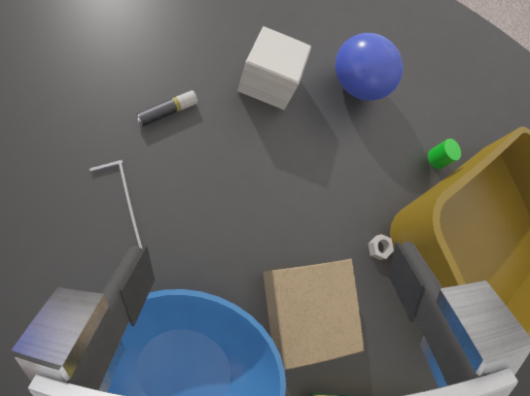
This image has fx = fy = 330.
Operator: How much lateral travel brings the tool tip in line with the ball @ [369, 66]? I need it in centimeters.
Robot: 7.4 to the right
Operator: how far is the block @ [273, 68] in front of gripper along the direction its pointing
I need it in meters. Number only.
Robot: 0.130
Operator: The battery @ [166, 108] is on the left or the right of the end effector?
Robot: left
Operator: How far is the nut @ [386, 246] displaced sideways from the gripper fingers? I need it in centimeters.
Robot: 8.8 to the right
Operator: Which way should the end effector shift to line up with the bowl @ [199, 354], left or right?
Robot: left
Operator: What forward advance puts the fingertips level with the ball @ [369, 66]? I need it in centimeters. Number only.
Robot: 14.4
